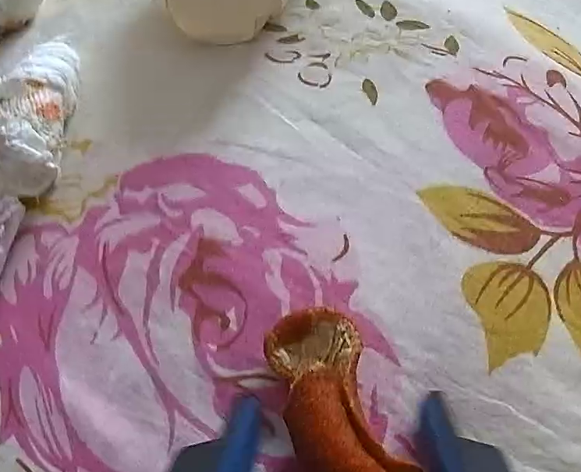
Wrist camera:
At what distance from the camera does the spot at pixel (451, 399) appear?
11.7 centimetres
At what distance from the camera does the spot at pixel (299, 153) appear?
16.4 centimetres
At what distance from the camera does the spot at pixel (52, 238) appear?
16.3 centimetres
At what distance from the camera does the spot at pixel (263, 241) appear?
14.9 centimetres
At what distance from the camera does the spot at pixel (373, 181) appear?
15.4 centimetres
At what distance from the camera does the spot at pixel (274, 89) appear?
18.2 centimetres
